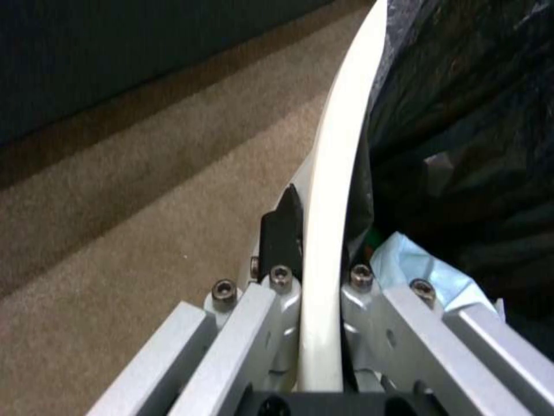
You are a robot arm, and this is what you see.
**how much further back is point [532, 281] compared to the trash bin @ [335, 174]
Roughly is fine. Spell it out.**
five inches

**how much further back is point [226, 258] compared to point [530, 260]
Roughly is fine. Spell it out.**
nine inches

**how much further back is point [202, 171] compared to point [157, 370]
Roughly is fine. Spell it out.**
sixteen inches

